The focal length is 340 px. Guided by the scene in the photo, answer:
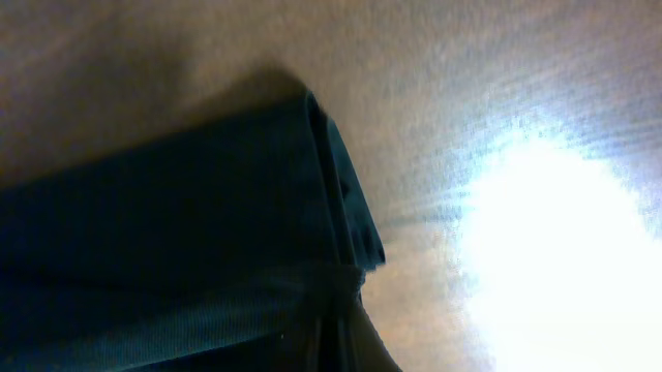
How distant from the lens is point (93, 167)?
0.19 m

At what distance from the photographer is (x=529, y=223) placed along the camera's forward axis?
0.678 ft

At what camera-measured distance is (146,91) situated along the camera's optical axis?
0.591ft

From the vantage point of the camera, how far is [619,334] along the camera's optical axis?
0.24 metres

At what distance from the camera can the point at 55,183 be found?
0.19 meters

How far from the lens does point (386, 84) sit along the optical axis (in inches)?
6.87

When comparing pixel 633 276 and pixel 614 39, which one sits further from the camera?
pixel 633 276

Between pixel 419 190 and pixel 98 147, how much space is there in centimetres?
19.1

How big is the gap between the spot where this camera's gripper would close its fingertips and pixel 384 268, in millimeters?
137

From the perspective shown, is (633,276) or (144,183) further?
(633,276)

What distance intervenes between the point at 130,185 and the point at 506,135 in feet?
0.68

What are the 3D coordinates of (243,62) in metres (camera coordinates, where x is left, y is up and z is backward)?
(0.043, 0.063, -0.172)

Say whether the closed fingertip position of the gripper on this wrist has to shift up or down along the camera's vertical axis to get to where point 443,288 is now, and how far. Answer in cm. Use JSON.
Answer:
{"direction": "down", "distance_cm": 3.7}

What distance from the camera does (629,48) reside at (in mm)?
163

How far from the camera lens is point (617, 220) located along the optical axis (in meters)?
0.20

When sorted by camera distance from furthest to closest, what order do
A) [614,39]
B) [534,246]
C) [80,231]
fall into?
[534,246], [80,231], [614,39]

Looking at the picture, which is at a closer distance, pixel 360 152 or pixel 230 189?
pixel 230 189

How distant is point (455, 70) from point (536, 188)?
88 mm

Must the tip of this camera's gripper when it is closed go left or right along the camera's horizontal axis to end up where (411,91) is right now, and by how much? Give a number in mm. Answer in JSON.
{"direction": "right", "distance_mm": 44}

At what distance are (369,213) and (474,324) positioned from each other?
0.12 meters

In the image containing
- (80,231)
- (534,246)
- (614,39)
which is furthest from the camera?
(534,246)

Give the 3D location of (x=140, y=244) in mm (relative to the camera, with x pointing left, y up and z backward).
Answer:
(100, -32, -178)

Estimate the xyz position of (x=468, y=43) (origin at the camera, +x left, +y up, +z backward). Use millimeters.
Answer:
(-69, 70, -164)

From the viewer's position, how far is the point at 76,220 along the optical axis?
0.18 m

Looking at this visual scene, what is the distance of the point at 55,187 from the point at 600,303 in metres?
0.36

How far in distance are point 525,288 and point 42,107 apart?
32.0 centimetres

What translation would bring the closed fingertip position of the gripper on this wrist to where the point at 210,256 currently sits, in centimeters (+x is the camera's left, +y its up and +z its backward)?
(6.0, -0.2, -7.7)
